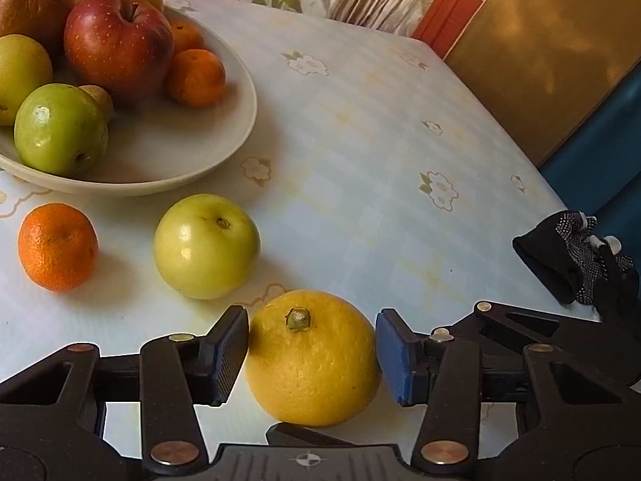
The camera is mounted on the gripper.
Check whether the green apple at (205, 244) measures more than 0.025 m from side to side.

Yes

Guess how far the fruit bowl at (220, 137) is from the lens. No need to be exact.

26 cm

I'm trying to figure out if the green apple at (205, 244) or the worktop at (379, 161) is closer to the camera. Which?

The green apple

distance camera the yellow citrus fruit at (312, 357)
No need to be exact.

14 cm

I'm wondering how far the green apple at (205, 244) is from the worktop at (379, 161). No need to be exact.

20 cm

